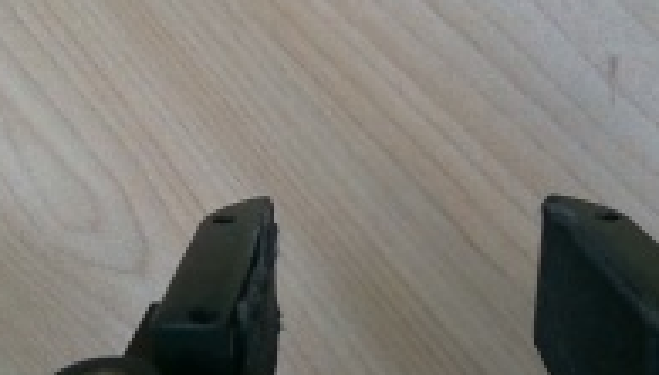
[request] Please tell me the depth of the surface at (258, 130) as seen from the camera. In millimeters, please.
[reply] 159
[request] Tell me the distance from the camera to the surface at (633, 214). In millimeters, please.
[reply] 153
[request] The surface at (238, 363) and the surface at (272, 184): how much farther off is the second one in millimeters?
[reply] 85
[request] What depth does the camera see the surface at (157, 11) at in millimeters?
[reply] 163
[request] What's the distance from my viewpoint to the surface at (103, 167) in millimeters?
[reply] 162
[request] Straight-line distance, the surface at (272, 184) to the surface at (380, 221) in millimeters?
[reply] 25
